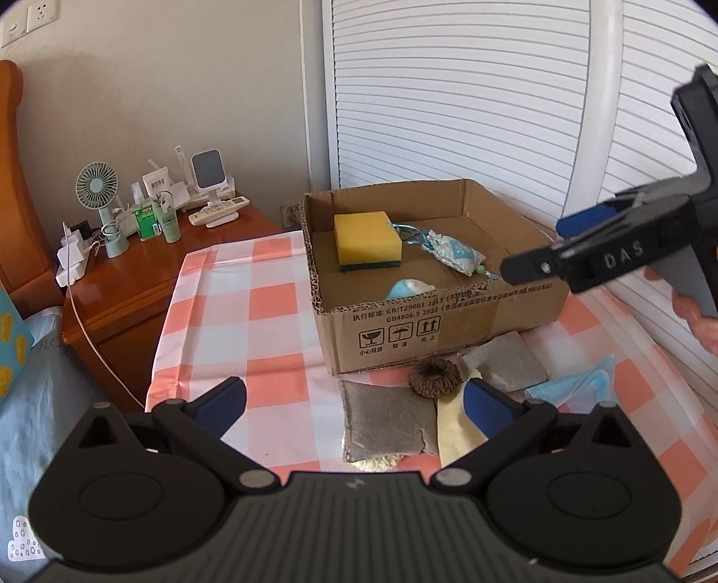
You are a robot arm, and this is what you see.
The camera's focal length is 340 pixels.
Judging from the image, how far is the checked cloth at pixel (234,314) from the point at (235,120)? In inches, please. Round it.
Best guess: 27 inches.
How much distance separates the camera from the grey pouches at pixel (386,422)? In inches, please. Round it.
Estimated at 9 inches.
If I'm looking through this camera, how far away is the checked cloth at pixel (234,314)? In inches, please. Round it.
It's roughly 14 inches from the lens.
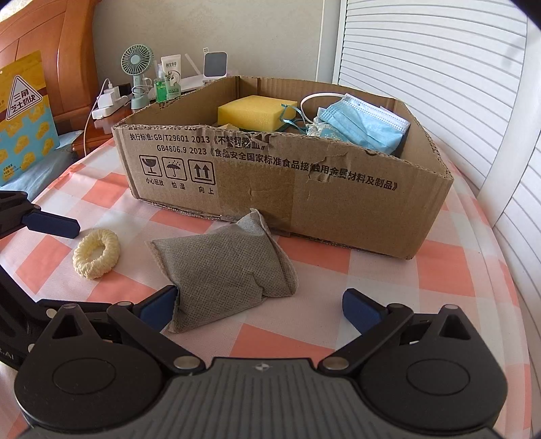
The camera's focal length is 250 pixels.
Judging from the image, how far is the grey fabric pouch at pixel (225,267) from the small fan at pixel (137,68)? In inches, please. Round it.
Best guess: 29 inches.
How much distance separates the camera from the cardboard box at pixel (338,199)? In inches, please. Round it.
Estimated at 6 inches.
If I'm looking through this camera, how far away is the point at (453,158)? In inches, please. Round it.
It's roughly 13 inches from the lens.
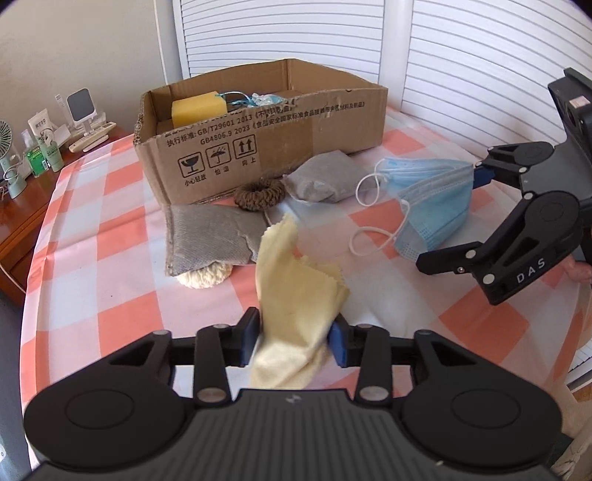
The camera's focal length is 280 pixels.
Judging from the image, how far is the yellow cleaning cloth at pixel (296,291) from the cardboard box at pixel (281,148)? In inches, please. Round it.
Best guess: 6 inches.
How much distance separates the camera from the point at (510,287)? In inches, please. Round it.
Estimated at 4 inches.
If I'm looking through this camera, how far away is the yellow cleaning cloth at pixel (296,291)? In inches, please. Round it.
It's roughly 5 inches from the lens.
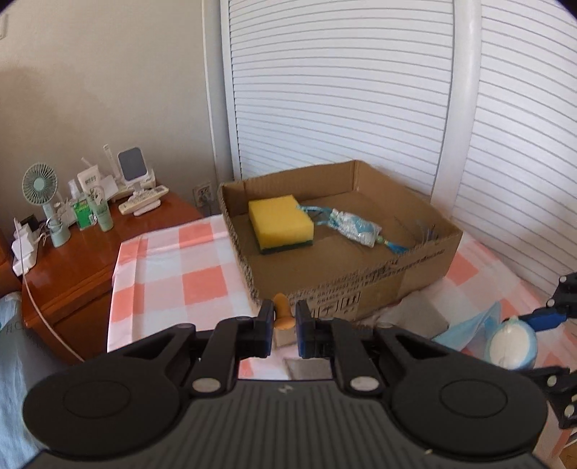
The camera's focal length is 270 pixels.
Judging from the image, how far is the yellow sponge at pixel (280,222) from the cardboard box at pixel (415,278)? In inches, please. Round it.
Best guess: 7 inches.
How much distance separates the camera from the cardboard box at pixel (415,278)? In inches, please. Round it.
Estimated at 11 inches.
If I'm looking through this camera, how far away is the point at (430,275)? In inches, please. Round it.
It's roughly 11 inches from the lens.
